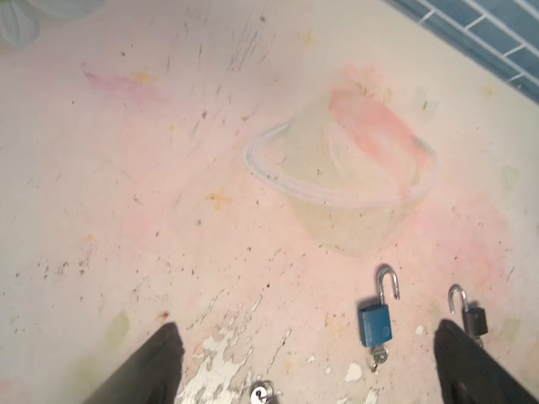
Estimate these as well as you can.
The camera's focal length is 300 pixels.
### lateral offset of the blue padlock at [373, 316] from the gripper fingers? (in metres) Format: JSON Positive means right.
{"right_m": 0.081}

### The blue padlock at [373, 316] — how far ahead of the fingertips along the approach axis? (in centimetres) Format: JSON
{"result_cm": 16.6}

